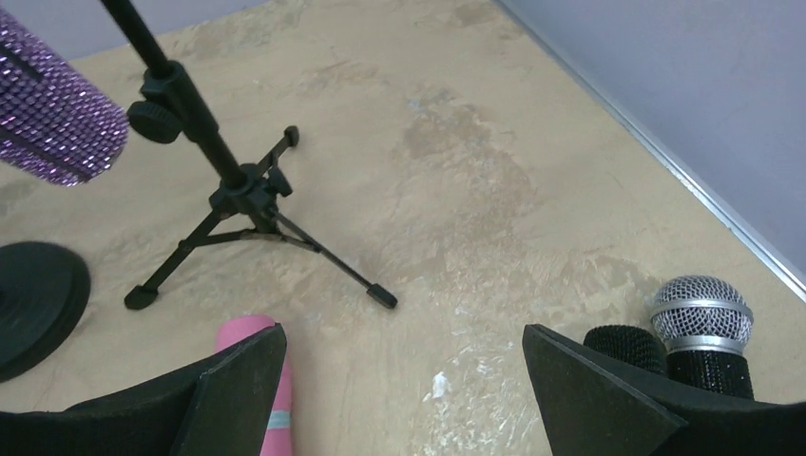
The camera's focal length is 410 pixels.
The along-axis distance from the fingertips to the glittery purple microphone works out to 3.8cm.
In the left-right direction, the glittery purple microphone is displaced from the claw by 10.9cm to the left.
